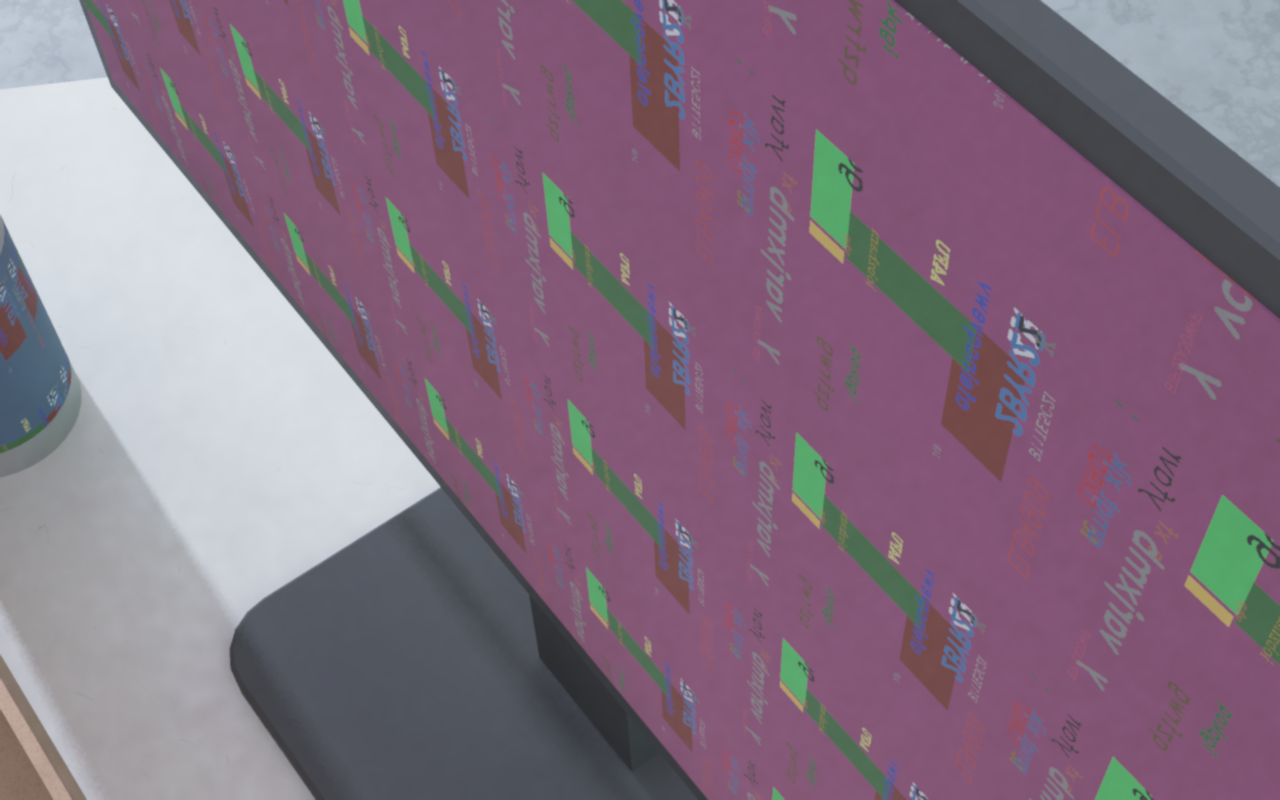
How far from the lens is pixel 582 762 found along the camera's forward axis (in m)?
0.648

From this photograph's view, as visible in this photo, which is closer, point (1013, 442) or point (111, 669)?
point (1013, 442)

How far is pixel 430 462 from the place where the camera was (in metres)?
0.605

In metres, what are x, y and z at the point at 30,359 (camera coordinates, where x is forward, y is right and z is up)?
(0.703, -0.226, 0.015)

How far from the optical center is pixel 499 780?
64.5 cm

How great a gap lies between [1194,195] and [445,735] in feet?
1.574

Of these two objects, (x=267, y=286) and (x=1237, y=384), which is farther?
(x=267, y=286)

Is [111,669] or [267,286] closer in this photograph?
[111,669]

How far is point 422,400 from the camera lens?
0.570 metres

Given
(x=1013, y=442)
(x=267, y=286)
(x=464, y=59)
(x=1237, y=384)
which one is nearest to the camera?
(x=1237, y=384)

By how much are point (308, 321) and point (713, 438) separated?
29.7 centimetres

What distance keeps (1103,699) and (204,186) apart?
453mm

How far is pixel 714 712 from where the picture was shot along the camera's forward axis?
486 millimetres

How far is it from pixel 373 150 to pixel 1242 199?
0.974 feet

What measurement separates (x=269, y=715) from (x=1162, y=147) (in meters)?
0.503

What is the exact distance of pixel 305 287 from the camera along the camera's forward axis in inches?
24.49

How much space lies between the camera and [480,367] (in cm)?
49.8

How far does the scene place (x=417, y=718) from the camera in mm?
659

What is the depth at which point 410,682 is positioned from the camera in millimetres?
667

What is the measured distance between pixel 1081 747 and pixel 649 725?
247 mm

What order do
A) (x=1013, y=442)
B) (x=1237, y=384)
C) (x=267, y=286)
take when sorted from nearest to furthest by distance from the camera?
(x=1237, y=384) < (x=1013, y=442) < (x=267, y=286)

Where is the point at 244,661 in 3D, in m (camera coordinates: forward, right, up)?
(0.674, -0.141, -0.093)

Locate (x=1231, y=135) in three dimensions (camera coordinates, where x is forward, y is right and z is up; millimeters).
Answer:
(1630, 509, 228)
